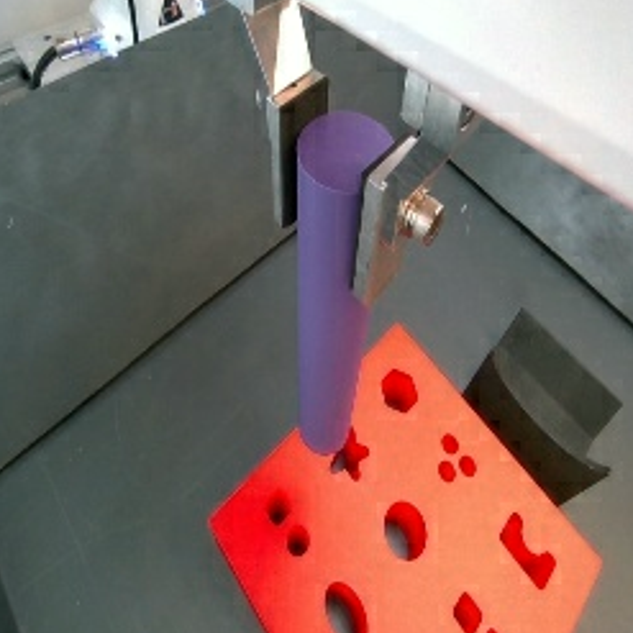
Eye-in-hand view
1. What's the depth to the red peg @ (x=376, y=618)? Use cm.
I can't answer that: there isn't a red peg in the photo.
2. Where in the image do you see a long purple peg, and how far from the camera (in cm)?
(x=329, y=326), 17.3 cm
